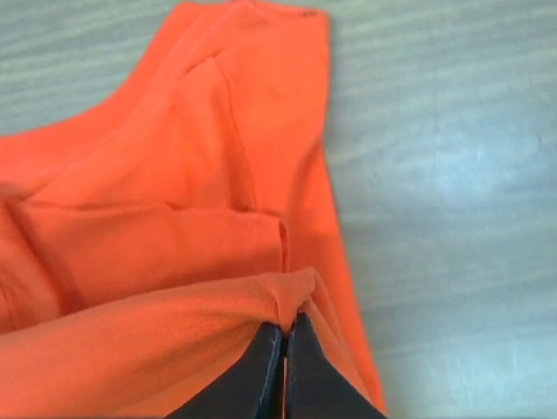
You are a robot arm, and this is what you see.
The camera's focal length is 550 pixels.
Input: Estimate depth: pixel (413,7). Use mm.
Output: The depth is 267 mm.
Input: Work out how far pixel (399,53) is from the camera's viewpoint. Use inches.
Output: The depth is 10.6 in.
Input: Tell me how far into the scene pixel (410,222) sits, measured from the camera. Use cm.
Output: It's about 27.2 cm away.
